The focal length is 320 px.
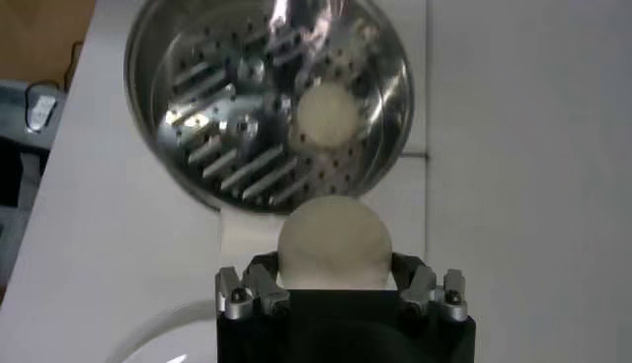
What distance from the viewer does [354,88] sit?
427 millimetres

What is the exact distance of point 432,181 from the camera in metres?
0.589

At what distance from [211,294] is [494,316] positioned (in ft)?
1.563

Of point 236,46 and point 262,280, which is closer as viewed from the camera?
point 262,280

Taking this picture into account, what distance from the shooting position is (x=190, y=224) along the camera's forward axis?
0.487 metres

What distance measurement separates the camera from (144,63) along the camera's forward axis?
338mm

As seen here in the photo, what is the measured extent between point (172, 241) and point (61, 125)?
240 millimetres

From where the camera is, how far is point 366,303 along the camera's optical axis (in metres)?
0.156

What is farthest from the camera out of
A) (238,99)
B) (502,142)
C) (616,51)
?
(616,51)

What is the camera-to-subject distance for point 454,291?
15.5cm

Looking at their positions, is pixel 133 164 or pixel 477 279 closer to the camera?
pixel 133 164

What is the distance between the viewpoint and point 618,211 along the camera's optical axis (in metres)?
0.677

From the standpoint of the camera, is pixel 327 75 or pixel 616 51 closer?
pixel 327 75

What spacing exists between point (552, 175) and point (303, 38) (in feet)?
1.906

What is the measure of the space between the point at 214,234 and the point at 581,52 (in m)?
0.906

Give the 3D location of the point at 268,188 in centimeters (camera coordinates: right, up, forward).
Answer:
(-6.0, -0.7, 37.8)

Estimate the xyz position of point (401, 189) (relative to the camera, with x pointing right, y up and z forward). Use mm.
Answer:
(145, -12, 575)

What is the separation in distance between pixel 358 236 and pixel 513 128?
0.593 metres

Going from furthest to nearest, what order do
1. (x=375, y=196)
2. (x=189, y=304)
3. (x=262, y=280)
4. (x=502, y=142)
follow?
(x=502, y=142)
(x=375, y=196)
(x=189, y=304)
(x=262, y=280)

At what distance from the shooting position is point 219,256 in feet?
1.595

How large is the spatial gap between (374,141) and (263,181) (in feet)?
0.470

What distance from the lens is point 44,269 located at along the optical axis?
433mm

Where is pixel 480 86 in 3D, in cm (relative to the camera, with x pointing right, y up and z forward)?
(33.4, 20.1, 66.9)
